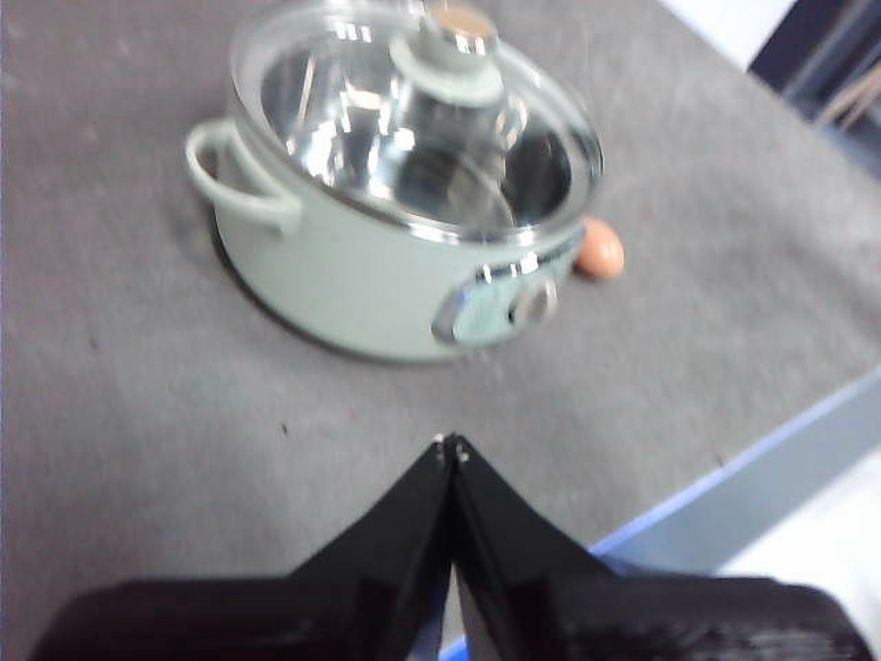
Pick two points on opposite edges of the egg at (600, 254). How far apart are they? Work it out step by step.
True size ≈ 5.5 cm
Opposite edges: (596, 280), (607, 224)
Size in the image = √((607 - 596)² + (280 - 224)²) = 57 px
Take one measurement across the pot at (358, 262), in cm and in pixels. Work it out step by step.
True size ≈ 21.5 cm
Opposite edges: (232, 108), (577, 249)
Size in the image = √((577 - 232)² + (249 - 108)²) = 373 px
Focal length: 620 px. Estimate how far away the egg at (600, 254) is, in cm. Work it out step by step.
Depth = focal length × true size / size in the image = 620 × 5.5 / 57 = 59.8 cm
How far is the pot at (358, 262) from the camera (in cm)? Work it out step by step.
Depth = focal length × true size / size in the image = 620 × 21.5 / 373 = 35.7 cm
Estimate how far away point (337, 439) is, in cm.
38.8
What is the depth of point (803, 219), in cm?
75.0
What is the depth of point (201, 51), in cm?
58.4
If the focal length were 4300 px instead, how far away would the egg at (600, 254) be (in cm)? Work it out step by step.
Depth = focal length × true size / size in the image = 4300 × 5.5 / 57 = 414.9 cm
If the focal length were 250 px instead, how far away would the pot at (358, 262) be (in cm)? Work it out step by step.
Depth = focal length × true size / size in the image = 250 × 21.5 / 373 = 14.4 cm
